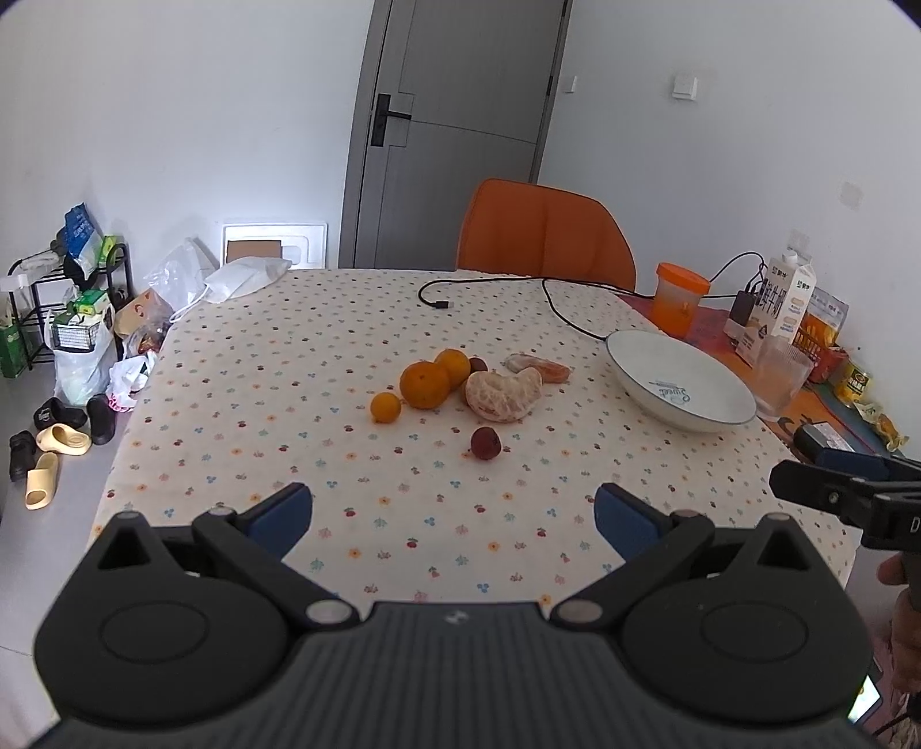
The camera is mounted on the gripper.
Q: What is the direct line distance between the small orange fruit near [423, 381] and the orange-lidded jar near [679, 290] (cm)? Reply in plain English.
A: The estimated distance from the orange-lidded jar near [679, 290] to the small orange fruit near [423, 381] is 51.8 cm.
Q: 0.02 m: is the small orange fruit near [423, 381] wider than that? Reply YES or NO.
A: YES
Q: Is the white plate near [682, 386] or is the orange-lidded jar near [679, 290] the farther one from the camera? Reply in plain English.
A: Between the white plate near [682, 386] and the orange-lidded jar near [679, 290], the object deeper in the scene is the orange-lidded jar.
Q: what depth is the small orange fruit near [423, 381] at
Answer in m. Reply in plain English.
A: In this image, the depth of the small orange fruit near [423, 381] is roughly 0.364 m.
